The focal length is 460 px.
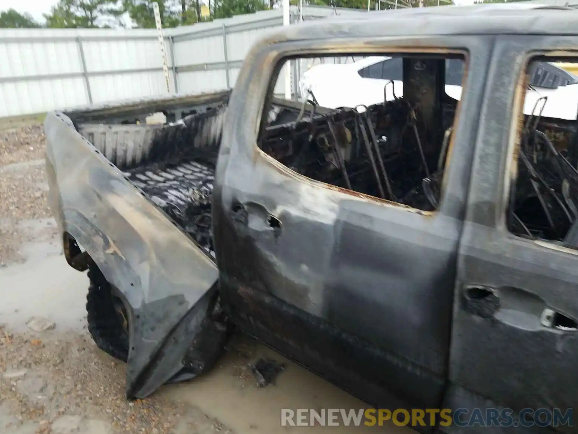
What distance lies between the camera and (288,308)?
189 centimetres

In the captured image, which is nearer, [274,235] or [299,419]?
[274,235]

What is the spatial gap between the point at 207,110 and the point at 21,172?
4511mm

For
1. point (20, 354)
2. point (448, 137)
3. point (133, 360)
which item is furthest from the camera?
point (20, 354)

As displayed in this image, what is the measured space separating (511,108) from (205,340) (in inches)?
68.7

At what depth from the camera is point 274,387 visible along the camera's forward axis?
2558 millimetres

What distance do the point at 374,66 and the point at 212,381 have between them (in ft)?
17.3

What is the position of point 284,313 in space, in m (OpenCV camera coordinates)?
(-0.02, 0.40, 1.91)

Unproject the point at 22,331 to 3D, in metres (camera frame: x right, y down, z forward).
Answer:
(-1.73, 0.74, 3.01)

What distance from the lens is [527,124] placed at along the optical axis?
2.24 meters

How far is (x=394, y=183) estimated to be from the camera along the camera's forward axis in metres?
2.91

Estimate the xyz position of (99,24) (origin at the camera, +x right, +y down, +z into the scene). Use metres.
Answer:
(-10.19, -10.30, 24.98)

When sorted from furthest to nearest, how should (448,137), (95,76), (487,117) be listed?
1. (95,76)
2. (448,137)
3. (487,117)

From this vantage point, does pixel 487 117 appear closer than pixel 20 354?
Yes

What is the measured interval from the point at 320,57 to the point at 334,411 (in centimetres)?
173

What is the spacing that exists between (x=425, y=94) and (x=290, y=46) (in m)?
1.54

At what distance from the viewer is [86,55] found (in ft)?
37.7

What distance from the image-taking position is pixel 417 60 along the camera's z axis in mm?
2981

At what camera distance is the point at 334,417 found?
2.35 metres

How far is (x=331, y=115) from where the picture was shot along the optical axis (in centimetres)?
269

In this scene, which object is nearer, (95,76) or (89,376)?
(89,376)

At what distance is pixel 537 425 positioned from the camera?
4.40ft

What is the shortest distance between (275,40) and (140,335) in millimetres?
1438
